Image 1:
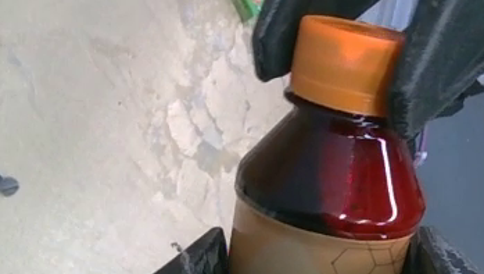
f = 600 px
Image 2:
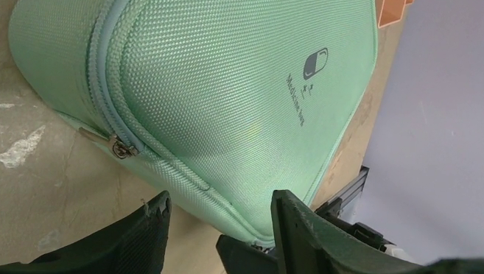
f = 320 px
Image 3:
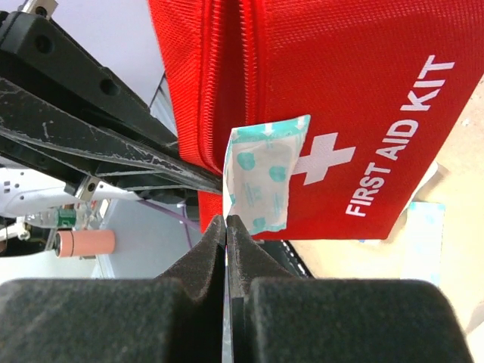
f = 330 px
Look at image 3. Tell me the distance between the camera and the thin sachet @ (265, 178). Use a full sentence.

From where the picture was taken, the thin sachet @ (265, 178) is about 14.5 cm away.

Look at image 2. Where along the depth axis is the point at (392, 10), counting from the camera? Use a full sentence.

The range from the camera to the point at (392, 10) is 36.7 cm.

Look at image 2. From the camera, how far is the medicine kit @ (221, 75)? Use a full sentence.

The distance between the lens and the medicine kit @ (221, 75) is 14.3 cm.

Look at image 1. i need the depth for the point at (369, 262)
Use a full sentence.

From the look of it, the point at (369, 262) is 12.0 cm from the camera.

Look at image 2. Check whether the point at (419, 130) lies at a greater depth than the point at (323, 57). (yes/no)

yes

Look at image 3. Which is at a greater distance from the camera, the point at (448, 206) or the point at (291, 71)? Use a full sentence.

From the camera's viewpoint, the farther of the point at (448, 206) and the point at (291, 71) is the point at (448, 206).

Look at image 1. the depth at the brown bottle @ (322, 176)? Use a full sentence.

Looking through the camera, the brown bottle @ (322, 176) is about 11.9 cm away.

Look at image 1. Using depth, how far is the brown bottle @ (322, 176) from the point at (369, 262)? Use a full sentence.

A straight line from the brown bottle @ (322, 176) to the point at (369, 262) would be 2.0 cm long.

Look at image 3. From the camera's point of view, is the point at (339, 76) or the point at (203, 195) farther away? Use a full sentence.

Seen from the camera, of the point at (203, 195) and the point at (339, 76) the further one is the point at (203, 195).

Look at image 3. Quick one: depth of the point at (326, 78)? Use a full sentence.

Seen from the camera, the point at (326, 78) lies at a depth of 12.8 cm.

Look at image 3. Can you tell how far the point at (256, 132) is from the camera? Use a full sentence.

Seen from the camera, the point at (256, 132) lies at a depth of 13.1 cm.

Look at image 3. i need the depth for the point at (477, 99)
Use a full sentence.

The distance from the camera to the point at (477, 99) is 29.3 cm.

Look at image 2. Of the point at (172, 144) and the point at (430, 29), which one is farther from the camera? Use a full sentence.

Between the point at (430, 29) and the point at (172, 144), the more distant from the lens is the point at (430, 29).

